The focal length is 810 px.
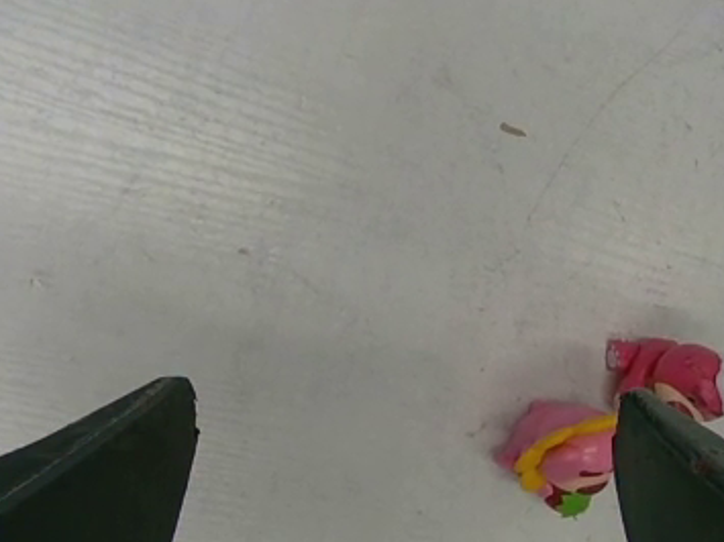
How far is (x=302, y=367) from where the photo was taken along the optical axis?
32.4 centimetres

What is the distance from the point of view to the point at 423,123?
329 mm

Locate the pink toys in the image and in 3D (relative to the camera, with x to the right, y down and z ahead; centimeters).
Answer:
(561, 449), at (7.8, 6.9, 30.3)

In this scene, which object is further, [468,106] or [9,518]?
[468,106]

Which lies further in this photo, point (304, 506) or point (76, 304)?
point (304, 506)

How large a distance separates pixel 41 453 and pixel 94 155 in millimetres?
208

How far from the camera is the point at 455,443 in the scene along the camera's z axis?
344mm

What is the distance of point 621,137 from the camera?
354mm

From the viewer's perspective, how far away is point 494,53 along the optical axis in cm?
33.5

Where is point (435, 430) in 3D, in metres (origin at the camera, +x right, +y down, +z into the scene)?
(0.032, 0.069, 0.341)

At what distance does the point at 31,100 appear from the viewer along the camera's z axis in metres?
0.29

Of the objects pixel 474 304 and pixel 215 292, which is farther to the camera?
pixel 474 304

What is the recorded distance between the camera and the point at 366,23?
0.32 meters

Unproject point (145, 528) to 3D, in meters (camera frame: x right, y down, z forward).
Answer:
(-0.034, 0.041, 0.127)

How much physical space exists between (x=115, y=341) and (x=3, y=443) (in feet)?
0.17

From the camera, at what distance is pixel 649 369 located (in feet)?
1.11

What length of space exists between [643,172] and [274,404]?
194 millimetres

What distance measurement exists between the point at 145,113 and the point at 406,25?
0.352ft
